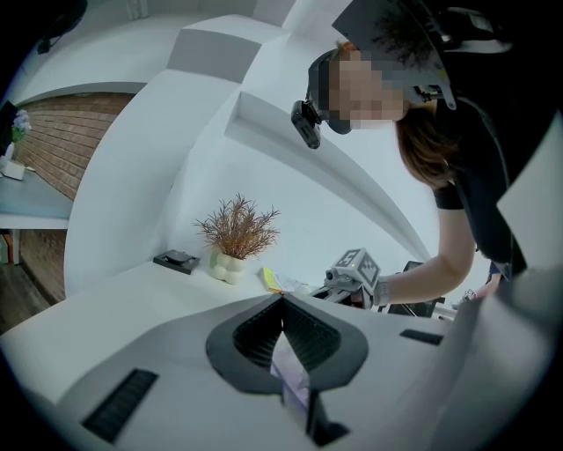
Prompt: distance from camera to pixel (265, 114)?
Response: Roughly 53.0 cm.

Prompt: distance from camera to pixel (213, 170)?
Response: Roughly 52.3 cm.

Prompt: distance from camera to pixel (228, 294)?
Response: Roughly 30.2 cm.

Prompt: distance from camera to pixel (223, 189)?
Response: Roughly 54.1 cm.

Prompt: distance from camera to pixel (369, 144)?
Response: Roughly 73.0 cm.

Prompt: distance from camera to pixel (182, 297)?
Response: Roughly 20.8 cm.

